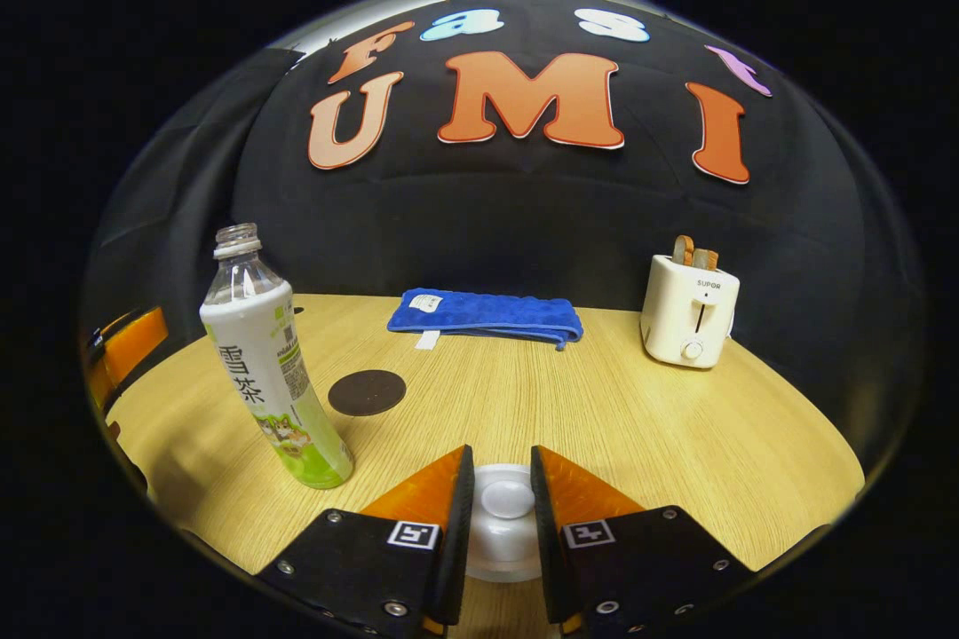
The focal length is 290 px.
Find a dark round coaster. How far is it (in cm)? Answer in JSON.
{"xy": [367, 392], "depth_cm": 31.5}
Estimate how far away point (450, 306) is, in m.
0.57
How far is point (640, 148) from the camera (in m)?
0.43
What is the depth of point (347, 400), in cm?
29.4
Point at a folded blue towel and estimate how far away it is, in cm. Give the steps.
Position in the image: (486, 316)
Opposite edges: (391, 316), (583, 330)
Apparent span = sqrt((583 - 391)^2 + (330 - 316)^2) = 193 px
Physical span: about 36.5 cm
Depth = focal length * physical span / apparent span = 290 * 36.5 / 193 = 54.8 cm
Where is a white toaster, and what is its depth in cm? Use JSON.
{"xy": [691, 310], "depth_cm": 35.0}
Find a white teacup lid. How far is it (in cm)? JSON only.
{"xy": [507, 500], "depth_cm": 10.7}
